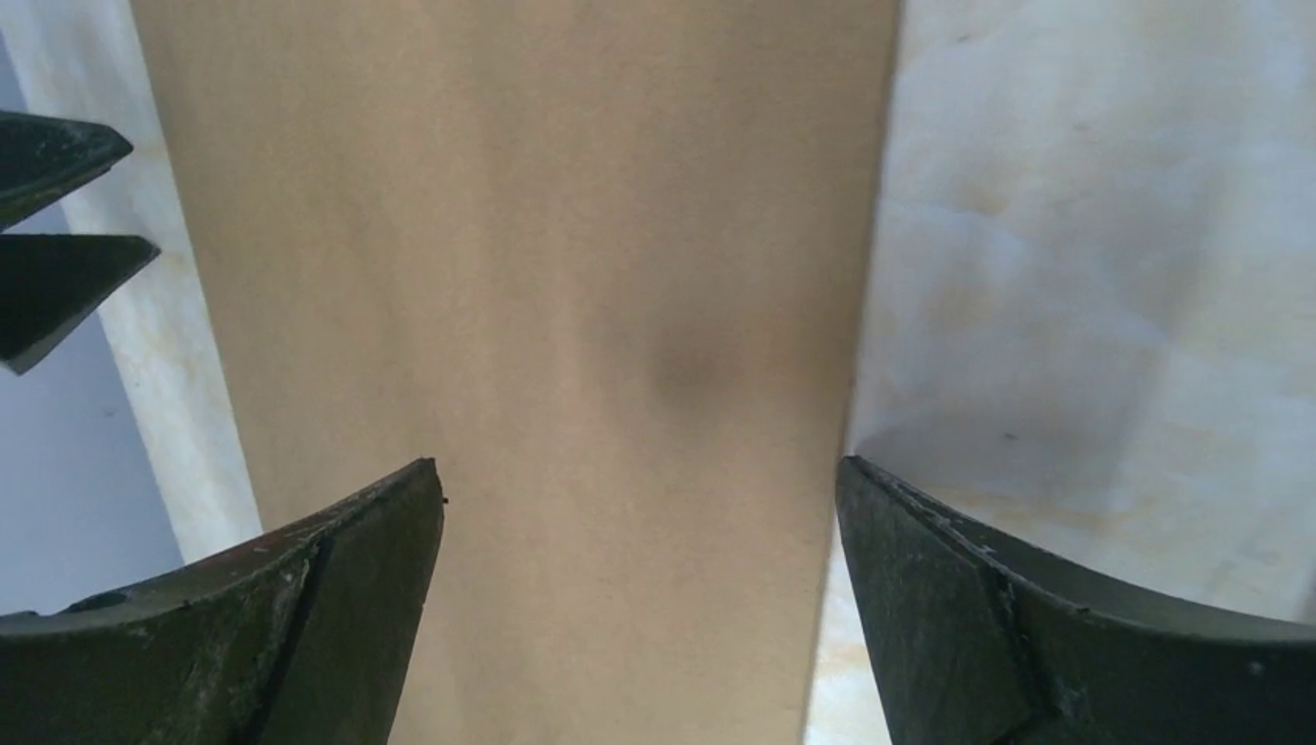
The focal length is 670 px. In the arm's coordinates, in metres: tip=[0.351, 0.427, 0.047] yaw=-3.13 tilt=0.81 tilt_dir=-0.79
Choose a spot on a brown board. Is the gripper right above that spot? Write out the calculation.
Brown board: at (528, 194)
Spot straight below the gripper: (700, 433)
Offset right in the picture ≈ -0.052 m
Offset up in the picture ≈ 0.057 m
Picture right, in the arm's axes = (cos(yaw), sin(yaw)) = (cos(-3.13), sin(-3.13)) = (-1.000, -0.012)
Picture up, in the arm's axes = (-sin(yaw), cos(yaw)) = (0.012, -1.000)
Move = offset right · picture right + offset up · picture up = -0.052 · (-1.000, -0.012) + 0.057 · (0.012, -1.000) = (0.053, -0.056) m
Target = tip + move = (0.351, 0.427) + (0.053, -0.056) = (0.404, 0.371) m
Distance to move = √(0.053² + (-0.056)²) = 0.077 m
Lined up (within 0.02 m)? 0.077 ≥ 0.02, so no
